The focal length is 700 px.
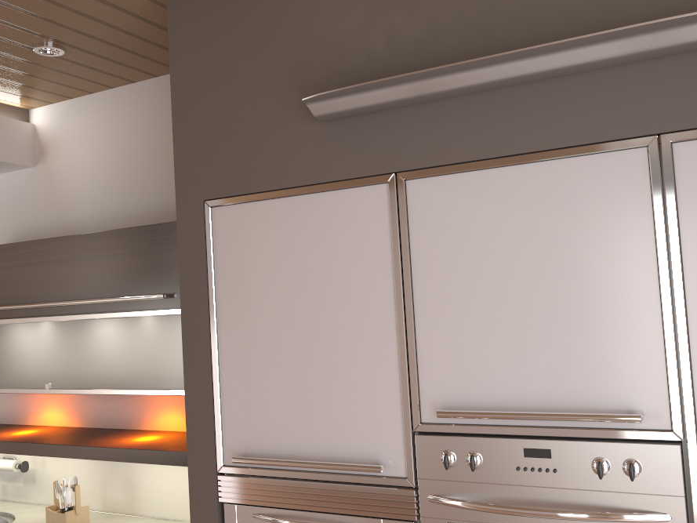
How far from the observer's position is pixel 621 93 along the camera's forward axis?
1.46 meters

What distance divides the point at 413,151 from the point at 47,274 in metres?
1.69

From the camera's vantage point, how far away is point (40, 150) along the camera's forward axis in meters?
3.20

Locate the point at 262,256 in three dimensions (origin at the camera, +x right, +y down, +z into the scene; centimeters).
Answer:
(-23, -1, 190)

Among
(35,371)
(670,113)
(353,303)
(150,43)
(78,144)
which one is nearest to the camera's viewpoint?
(670,113)

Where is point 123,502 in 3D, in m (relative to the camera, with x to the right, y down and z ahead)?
(-0.93, 1.00, 2.92)

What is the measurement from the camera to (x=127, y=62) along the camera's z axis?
2685 millimetres

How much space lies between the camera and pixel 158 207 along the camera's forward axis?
286 cm

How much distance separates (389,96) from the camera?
1.64 metres

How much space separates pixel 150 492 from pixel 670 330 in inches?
86.8

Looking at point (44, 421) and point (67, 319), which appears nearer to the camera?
point (67, 319)

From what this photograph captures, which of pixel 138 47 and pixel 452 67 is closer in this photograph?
pixel 452 67

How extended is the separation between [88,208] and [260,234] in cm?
146

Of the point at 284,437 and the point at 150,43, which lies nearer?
the point at 284,437

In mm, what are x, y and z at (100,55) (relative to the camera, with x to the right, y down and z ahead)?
(-919, -765, 2595)

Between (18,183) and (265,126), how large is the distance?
6.23 ft

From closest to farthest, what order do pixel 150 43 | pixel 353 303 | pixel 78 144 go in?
pixel 353 303, pixel 150 43, pixel 78 144

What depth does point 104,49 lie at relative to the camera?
8.34 feet

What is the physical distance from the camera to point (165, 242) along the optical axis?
95.6 inches

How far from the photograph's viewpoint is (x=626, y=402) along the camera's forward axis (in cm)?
146

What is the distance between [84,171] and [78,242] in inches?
22.1

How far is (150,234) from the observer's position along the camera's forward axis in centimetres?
246

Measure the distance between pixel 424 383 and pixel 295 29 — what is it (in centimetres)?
98
